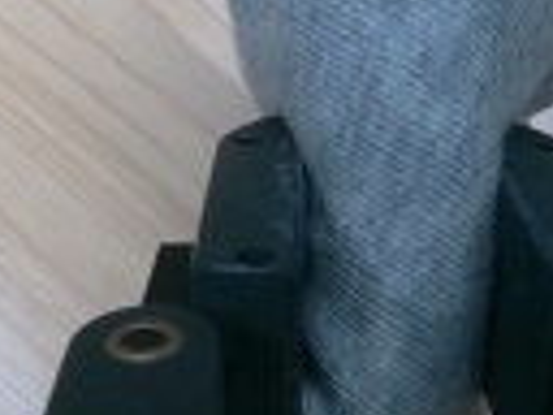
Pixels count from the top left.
please estimate depth for the rolled grey sock near (399, 36)
If it isn't there, say unknown. Answer: about 82 mm
